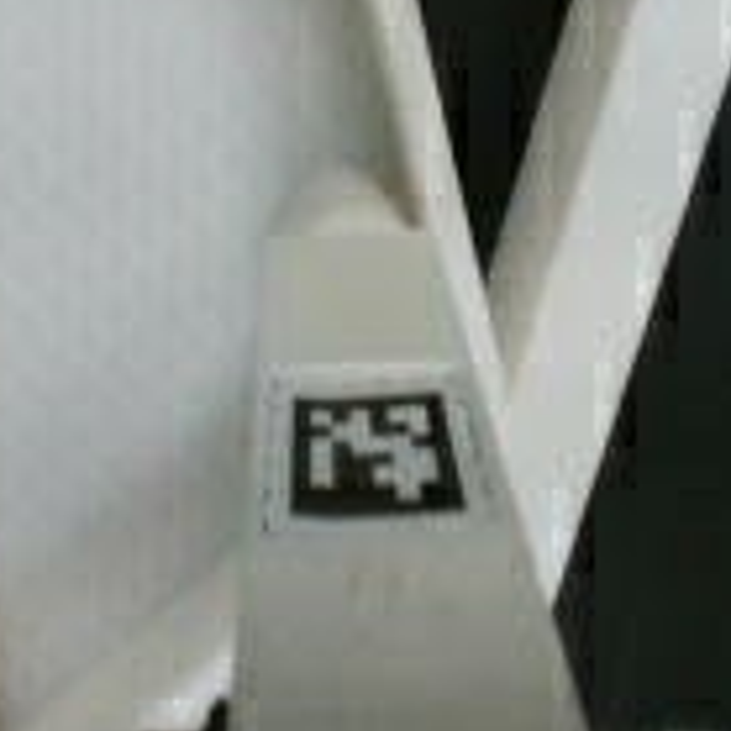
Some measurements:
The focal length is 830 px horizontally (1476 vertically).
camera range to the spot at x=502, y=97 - 18.1 cm
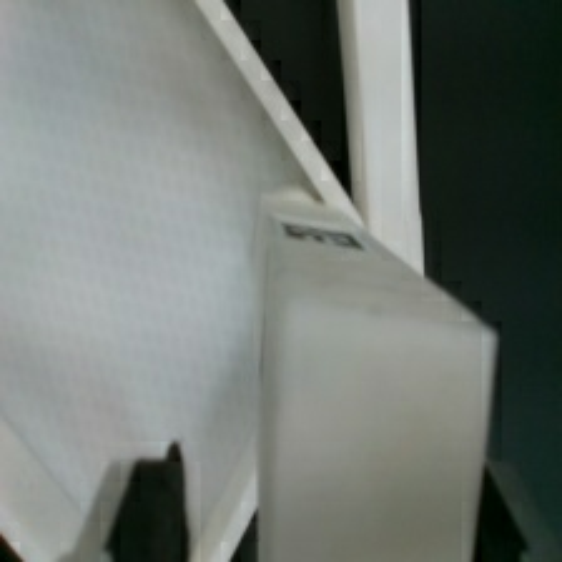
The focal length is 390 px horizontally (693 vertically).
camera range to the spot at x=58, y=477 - 18.8 cm
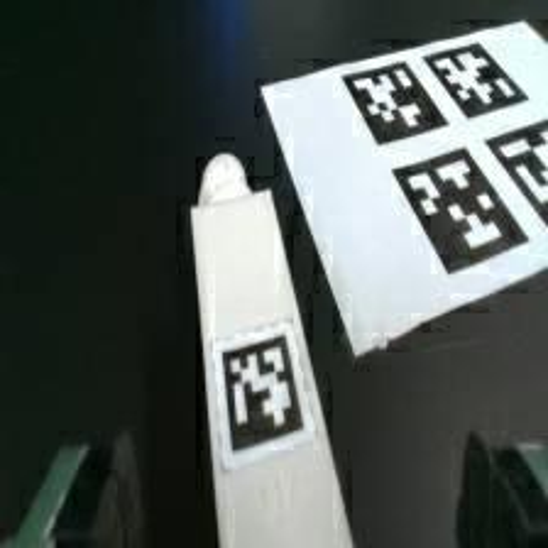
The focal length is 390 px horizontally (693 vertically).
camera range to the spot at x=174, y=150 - 21.2 cm
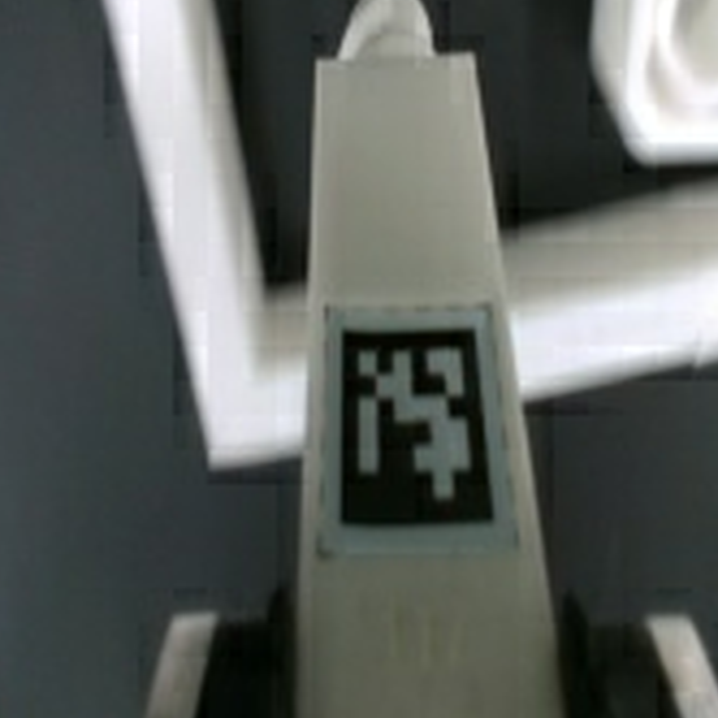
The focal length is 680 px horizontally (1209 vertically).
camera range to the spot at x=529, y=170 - 24.3 cm
